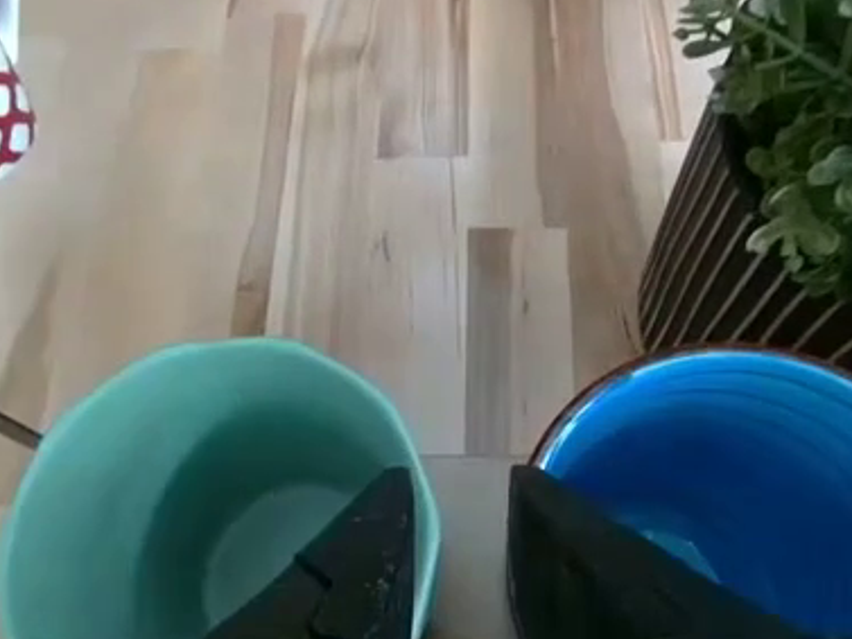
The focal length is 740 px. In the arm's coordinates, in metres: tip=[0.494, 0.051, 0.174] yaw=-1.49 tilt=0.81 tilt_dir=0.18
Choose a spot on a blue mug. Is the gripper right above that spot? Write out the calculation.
Blue mug: pixel (769, 473)
Going straight down, the gripper lands at: (472, 622)
Offset right in the image ~ 0.067 m
Offset up in the image ~ 0.019 m
Image right, in the arm's axes = (cos(yaw), sin(yaw)) = (cos(-1.49), sin(-1.49)) = (0.081, -0.997)
Image up, in the arm's axes = (-sin(yaw), cos(yaw)) = (0.997, 0.081)
Move = offset right * image right + offset up * image up = 0.067 * (0.081, -0.997) + 0.019 * (0.997, 0.081) = (0.024, -0.065) m
New position = tip + move = (0.494, 0.051) + (0.024, -0.065) = (0.518, -0.014) m
Distance to move = sqrt(0.024**2 + (-0.065)**2) = 0.069 m
Lined up (within 0.02 m)? 0.069 >= 0.02, so no
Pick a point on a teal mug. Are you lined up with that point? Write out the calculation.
Teal mug: pixel (213, 506)
Going straight down, the gripper lands at: (472, 622)
Offset right in the image ~ -0.069 m
Offset up in the image ~ 0.023 m
Image right, in the arm's axes = (cos(yaw), sin(yaw)) = (cos(-1.49), sin(-1.49)) = (0.081, -0.997)
Image up, in the arm's axes = (-sin(yaw), cos(yaw)) = (0.997, 0.081)
Move = offset right * image right + offset up * image up = -0.069 * (0.081, -0.997) + 0.023 * (0.997, 0.081) = (0.017, 0.071) m
New position = tip + move = (0.494, 0.051) + (0.017, 0.071) = (0.511, 0.122) m
Distance to move = sqrt(0.017**2 + 0.071**2) = 0.073 m
Lined up (within 0.02 m)? 0.073 >= 0.02, so no
